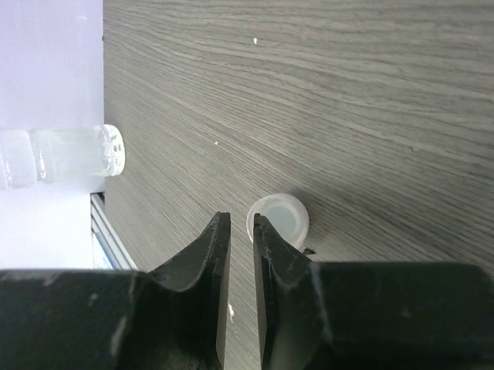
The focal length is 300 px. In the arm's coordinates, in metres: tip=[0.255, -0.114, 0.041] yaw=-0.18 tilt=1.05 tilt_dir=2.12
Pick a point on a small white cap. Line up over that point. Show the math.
Small white cap: pixel (283, 210)
Going straight down, the gripper lands at: (274, 215)
Gap right in the image ≈ 0.004 m
Gap up in the image ≈ 0.004 m
Image right, in the arm's axes = (cos(yaw), sin(yaw)) = (cos(-0.18), sin(-0.18)) = (0.984, -0.179)
Image up, in the arm's axes = (-sin(yaw), cos(yaw)) = (0.179, 0.984)
Move = gap right × image right + gap up × image up = 0.004 × (0.984, -0.179) + 0.004 × (0.179, 0.984) = (0.005, 0.003) m
New position = tip + move = (0.255, -0.114) + (0.005, 0.003) = (0.260, -0.111) m
Distance to move = √(0.005² + 0.003²) = 0.006 m
Lined up to begin with (within 0.02 m)? 0.006 < 0.02, so yes
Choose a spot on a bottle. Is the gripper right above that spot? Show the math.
Bottle: pixel (49, 156)
Going straight down, the gripper lands at: (274, 215)
Gap right in the image ≈ -0.263 m
Gap up in the image ≈ 0.020 m
Image right, in the arm's axes = (cos(yaw), sin(yaw)) = (cos(-0.18), sin(-0.18)) = (0.984, -0.179)
Image up, in the arm's axes = (-sin(yaw), cos(yaw)) = (0.179, 0.984)
Move = gap right × image right + gap up × image up = -0.263 × (0.984, -0.179) + 0.020 × (0.179, 0.984) = (-0.255, 0.067) m
New position = tip + move = (0.255, -0.114) + (-0.255, 0.067) = (0.000, -0.047) m
Distance to move = √((-0.255)² + 0.067²) = 0.264 m
Lined up (within 0.02 m)? 0.264 ≥ 0.02, so no
